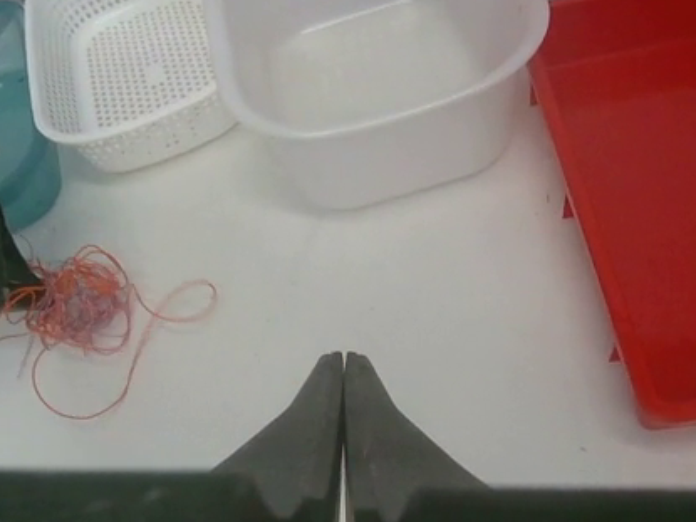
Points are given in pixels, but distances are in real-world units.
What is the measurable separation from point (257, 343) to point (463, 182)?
0.863 ft

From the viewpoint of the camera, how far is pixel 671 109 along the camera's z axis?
674 millimetres

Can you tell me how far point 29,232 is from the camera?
73.7 centimetres

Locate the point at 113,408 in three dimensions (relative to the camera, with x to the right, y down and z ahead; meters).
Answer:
(-0.217, 0.136, 0.602)

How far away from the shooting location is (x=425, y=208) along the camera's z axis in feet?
2.175

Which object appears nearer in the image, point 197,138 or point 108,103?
point 197,138

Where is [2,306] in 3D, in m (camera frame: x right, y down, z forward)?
(-0.300, 0.039, 0.567)

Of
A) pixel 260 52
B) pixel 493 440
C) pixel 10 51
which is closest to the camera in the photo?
pixel 493 440

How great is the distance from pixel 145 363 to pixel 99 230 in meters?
0.182

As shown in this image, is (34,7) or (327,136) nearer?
(327,136)

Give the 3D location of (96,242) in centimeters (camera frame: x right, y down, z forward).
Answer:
(-27.2, -2.1, 71.3)

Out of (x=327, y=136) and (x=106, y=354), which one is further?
(x=106, y=354)

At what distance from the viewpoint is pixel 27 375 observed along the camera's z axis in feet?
2.094

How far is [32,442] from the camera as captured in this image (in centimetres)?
59.9

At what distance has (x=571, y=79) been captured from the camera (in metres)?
0.717

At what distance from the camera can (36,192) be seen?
2.329 feet

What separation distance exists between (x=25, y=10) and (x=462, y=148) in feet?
1.905

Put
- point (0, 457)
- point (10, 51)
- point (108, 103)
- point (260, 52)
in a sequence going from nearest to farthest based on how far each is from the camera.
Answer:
point (0, 457) → point (260, 52) → point (108, 103) → point (10, 51)

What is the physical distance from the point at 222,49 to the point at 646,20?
437 mm

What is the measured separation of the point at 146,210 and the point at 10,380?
0.732 ft

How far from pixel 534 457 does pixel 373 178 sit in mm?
283

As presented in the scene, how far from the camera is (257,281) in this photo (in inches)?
25.62

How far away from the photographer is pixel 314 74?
0.788 m
